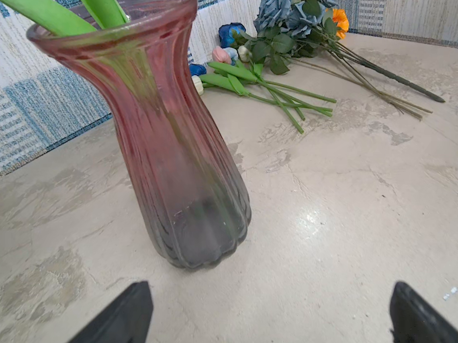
**How much do I need to move up or down, in my own frame, to center the gripper on the vase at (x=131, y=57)? Answer in a sentence.**
The gripper's vertical error to the vase, expressed in its own frame, is 6.0 cm up.

**How far from the camera would you say the vase is? Tell me briefly.**
Measured from the camera, the vase is 14.7 cm away.

**sideways offset the vase vs gripper
Answer in a sentence.**
The side offset from the fingertips to the vase works out to 7.2 cm to the left.

